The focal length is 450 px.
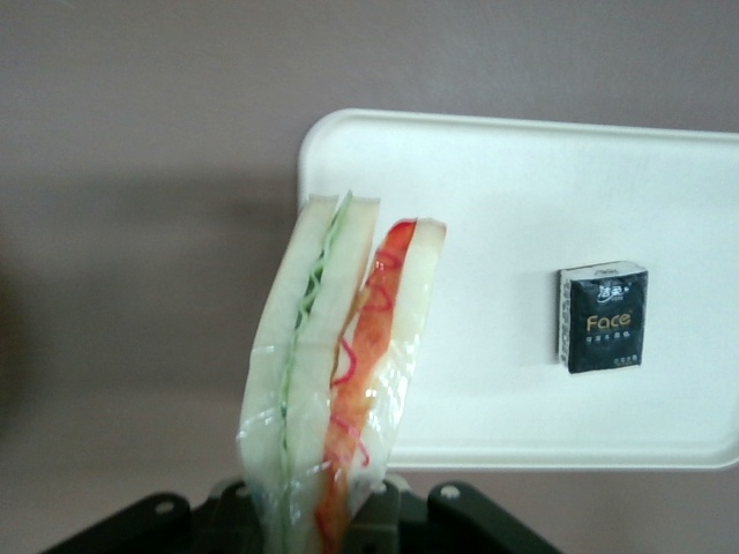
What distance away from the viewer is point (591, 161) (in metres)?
0.31

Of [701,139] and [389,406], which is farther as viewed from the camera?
[701,139]

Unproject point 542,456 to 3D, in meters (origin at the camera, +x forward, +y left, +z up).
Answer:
(0.381, -0.145, -0.149)

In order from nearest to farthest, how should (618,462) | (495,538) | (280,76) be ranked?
(495,538) < (280,76) < (618,462)

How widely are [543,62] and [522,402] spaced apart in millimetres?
253

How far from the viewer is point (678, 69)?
29.9cm

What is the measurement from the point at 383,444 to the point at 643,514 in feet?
1.33

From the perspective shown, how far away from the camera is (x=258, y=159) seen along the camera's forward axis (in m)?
0.30

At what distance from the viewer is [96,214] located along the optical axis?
30.2 centimetres

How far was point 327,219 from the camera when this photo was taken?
16.7 cm

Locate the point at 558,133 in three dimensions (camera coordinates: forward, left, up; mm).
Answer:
(306, -127, 102)

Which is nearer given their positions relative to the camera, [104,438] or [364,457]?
[364,457]

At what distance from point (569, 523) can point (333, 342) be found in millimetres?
384

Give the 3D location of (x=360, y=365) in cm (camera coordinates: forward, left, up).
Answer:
(13.7, 0.4, -2.5)

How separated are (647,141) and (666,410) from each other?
0.22 metres

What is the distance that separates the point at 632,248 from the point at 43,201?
41.7cm

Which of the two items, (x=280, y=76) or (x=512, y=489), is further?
(x=512, y=489)

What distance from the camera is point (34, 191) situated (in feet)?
0.97

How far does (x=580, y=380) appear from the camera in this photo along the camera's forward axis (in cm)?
36.3

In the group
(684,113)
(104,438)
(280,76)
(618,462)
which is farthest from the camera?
(618,462)

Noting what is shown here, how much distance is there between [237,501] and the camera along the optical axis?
11.0 centimetres

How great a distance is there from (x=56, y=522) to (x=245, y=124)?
36.1 cm

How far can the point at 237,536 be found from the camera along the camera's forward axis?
3.51 inches
